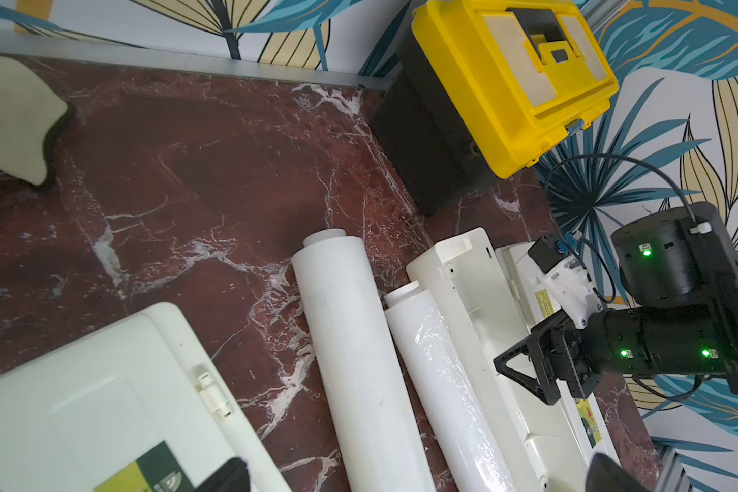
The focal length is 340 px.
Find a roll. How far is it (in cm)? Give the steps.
Location: (392, 485)
Opposite edges: (334, 422), (409, 401)
Span in the image = √((409 - 334)² + (422 - 401)²) = 78 px
True span ≈ 6.5 cm
Distance from the camera = focal length · true span / span in the image = 340 · 6.5 / 78 = 28.3 cm
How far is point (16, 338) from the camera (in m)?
0.216
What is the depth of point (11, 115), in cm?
22.2
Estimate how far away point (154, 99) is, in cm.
30.5
